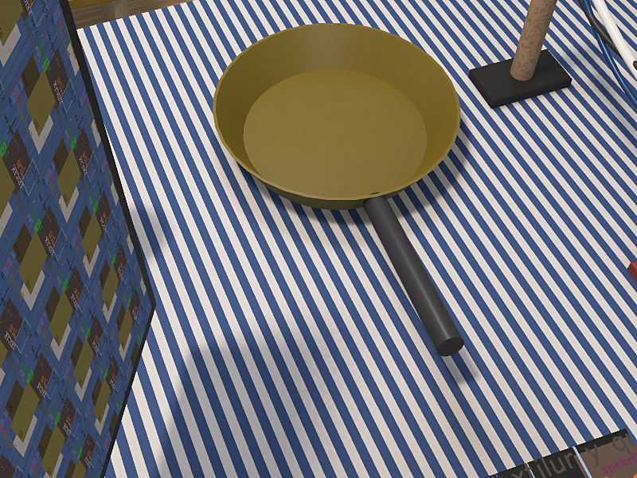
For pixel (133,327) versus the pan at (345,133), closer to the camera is pixel (133,327).
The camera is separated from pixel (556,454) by 49.2 centimetres.
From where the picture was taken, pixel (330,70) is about 83.6 centimetres away.
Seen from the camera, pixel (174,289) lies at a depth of 67.5 centimetres.
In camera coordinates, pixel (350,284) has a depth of 68.2 centimetres.
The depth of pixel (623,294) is 68.2 centimetres.
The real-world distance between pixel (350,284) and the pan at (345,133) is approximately 17.8 centimetres.
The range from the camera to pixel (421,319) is 59.4 centimetres.
